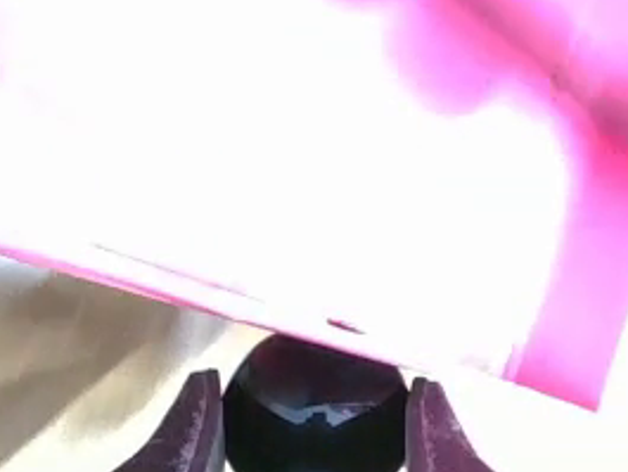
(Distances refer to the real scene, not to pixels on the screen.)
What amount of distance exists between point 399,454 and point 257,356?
2.6 centimetres

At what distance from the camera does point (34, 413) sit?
0.149 meters

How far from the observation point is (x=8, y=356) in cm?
14.4

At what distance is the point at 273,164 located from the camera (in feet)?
0.557

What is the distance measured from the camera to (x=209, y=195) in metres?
0.162

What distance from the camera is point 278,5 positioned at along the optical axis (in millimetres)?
161

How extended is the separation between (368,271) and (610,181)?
0.066 metres

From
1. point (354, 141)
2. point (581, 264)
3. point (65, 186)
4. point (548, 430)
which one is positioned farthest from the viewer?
point (548, 430)

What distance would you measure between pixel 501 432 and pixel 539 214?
0.077m

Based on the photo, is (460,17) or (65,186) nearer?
(65,186)

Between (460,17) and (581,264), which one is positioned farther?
(581,264)

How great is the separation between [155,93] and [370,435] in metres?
0.063

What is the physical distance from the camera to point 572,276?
0.717 ft

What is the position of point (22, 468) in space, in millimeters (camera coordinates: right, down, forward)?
(-47, 37, 150)

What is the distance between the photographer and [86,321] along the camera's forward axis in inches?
6.03

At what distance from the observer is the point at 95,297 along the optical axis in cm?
15.3

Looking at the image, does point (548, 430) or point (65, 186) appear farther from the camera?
point (548, 430)

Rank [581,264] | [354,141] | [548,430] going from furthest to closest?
[548,430] → [581,264] → [354,141]

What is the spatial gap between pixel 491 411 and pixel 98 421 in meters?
0.135

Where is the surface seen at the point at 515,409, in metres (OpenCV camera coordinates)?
(0.059, 0.051, 0.269)

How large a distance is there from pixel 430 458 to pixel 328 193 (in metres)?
0.084

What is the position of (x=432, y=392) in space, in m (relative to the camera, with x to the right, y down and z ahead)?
(0.017, 0.023, 0.134)

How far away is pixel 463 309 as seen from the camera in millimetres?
214
